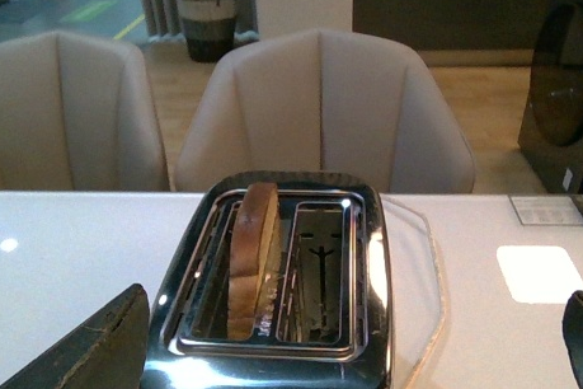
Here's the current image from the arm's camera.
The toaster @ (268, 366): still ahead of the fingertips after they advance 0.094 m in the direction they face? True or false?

True.

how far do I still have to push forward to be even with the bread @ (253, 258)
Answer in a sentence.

Along the tool axis, the bread @ (253, 258) sits beyond the tool tip by 0.180 m.

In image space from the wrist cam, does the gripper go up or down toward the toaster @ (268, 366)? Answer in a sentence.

To point straight at the toaster @ (268, 366), the robot's hand shifts in its camera picture down.

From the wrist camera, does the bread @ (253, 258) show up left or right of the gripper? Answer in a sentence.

To line up with the bread @ (253, 258), the gripper must shift left.

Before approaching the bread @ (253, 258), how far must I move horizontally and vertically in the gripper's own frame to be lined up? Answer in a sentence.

To line the gripper up with the bread @ (253, 258) in its own frame, it should move 0.047 m left and 0.127 m down.

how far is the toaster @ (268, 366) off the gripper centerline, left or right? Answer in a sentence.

The sideways correction needed to align the end effector with the toaster @ (268, 366) is 0.034 m left.

